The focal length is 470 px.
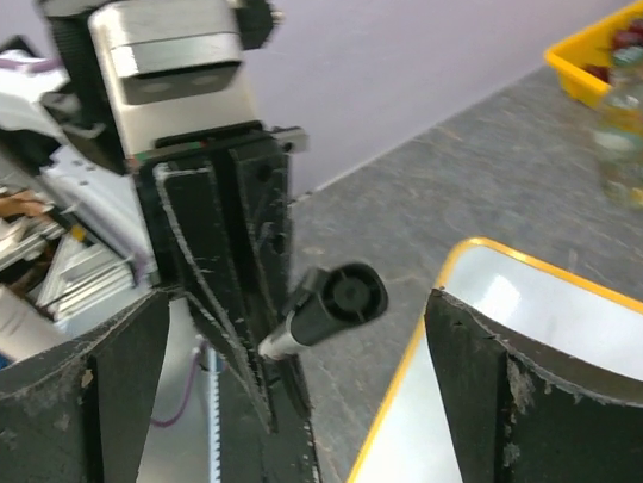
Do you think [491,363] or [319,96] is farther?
[319,96]

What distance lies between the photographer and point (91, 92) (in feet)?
0.804

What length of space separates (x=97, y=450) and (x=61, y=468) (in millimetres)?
14

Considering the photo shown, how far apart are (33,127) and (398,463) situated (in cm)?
41.8

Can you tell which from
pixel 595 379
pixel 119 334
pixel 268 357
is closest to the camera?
pixel 595 379

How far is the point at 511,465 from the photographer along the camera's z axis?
0.092m

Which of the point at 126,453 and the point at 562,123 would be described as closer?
the point at 126,453

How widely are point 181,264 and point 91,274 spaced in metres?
0.878

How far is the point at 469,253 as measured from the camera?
34.4 centimetres

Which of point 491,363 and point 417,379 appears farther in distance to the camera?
point 417,379

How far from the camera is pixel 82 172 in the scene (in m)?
0.493

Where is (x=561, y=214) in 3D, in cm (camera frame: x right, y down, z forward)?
(27.6, -3.1, 54.3)

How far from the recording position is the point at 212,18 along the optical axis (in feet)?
0.492

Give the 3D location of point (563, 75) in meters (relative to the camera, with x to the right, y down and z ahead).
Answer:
(0.333, -0.228, 0.649)

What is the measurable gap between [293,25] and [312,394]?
1.743 feet

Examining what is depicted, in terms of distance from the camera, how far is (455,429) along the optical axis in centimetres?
12.3

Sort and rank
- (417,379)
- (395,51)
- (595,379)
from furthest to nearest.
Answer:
(395,51) → (417,379) → (595,379)

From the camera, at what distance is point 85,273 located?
99.6 centimetres

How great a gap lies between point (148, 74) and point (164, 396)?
0.585 m

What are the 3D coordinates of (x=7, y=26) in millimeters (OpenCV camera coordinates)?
(-444, -303, 637)

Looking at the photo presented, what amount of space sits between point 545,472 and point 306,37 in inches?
28.85

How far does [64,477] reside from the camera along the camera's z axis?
81 millimetres

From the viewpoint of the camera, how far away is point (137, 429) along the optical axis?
0.384ft
